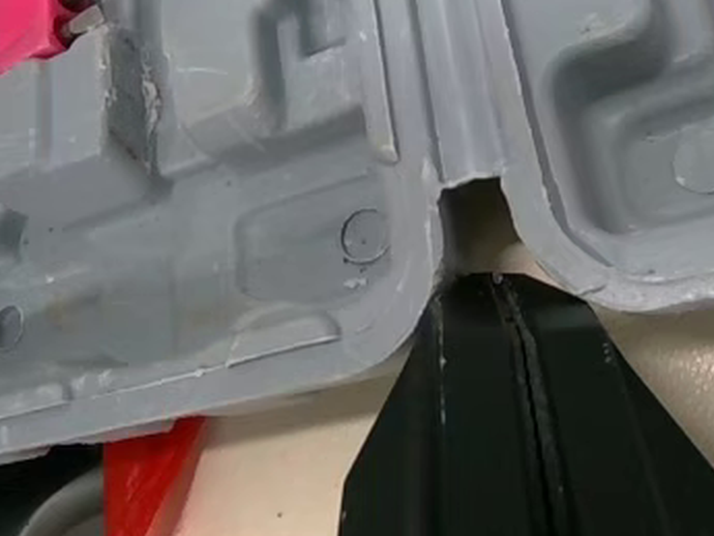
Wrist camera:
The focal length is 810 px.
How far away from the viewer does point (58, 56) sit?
5.1 inches
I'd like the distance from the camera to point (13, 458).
4.6 inches
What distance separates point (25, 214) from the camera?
5.4 inches
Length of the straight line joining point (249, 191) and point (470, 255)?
1.5 inches
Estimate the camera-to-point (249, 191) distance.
4.8 inches
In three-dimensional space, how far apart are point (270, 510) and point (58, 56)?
3.0 inches
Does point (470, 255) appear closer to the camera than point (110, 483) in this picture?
yes
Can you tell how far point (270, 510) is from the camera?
4.7 inches
